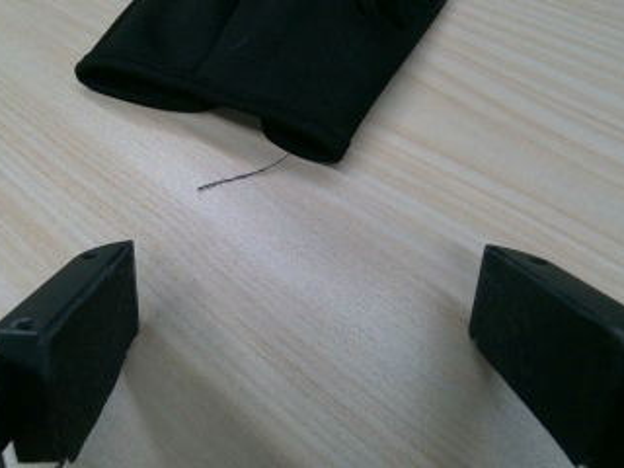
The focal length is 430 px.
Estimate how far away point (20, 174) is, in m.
0.12
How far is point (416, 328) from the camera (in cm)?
10.3
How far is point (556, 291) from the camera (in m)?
0.07
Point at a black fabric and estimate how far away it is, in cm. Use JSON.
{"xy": [289, 61], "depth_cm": 13.0}
